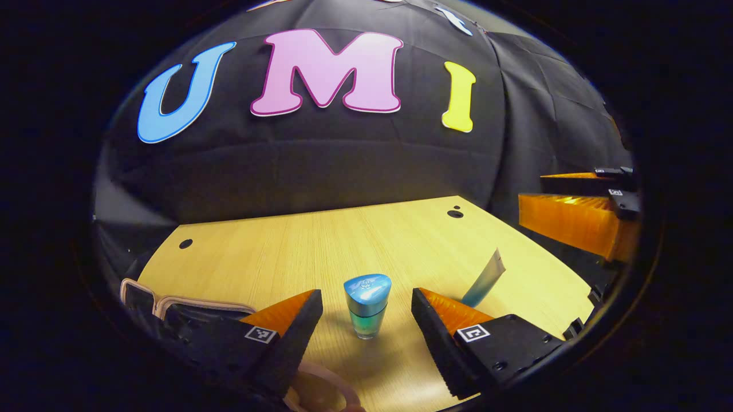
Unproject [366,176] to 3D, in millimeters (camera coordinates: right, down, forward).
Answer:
(-12, -102, 495)

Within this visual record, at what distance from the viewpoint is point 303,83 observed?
0.289 metres

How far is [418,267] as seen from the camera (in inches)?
13.06

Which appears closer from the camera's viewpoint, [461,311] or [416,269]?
[461,311]

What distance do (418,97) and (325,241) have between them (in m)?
0.480

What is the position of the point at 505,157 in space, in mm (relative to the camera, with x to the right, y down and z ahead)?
(624, -276, 651)

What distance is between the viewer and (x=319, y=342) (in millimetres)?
179

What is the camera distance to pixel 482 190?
70.5 cm

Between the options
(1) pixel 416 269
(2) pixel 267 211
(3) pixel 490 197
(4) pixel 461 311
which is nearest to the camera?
(4) pixel 461 311

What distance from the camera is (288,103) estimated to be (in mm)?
305

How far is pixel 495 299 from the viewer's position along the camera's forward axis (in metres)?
0.235

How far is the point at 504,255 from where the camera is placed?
0.358m

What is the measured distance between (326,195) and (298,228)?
0.407ft

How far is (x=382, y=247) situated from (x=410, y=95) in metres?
0.439

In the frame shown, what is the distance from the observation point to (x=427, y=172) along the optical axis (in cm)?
53.9

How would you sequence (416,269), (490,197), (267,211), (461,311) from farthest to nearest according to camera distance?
(490,197) > (267,211) > (416,269) > (461,311)

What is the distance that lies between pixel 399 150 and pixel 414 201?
209mm

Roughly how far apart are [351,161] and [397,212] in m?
0.207

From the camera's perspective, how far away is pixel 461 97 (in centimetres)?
43.3

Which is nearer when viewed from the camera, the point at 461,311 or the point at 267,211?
the point at 461,311

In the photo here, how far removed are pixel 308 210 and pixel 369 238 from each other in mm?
200

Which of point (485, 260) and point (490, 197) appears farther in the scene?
point (490, 197)

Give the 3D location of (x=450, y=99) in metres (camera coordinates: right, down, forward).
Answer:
(0.242, -0.379, 0.428)
